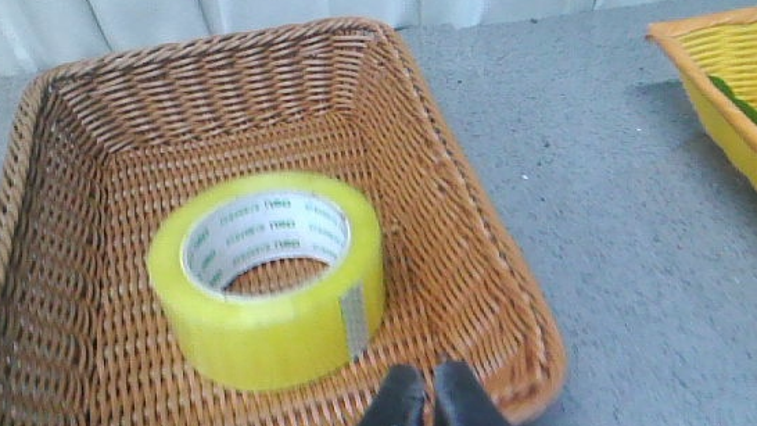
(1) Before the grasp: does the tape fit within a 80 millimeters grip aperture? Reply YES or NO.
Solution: NO
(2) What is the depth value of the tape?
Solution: 299 millimeters
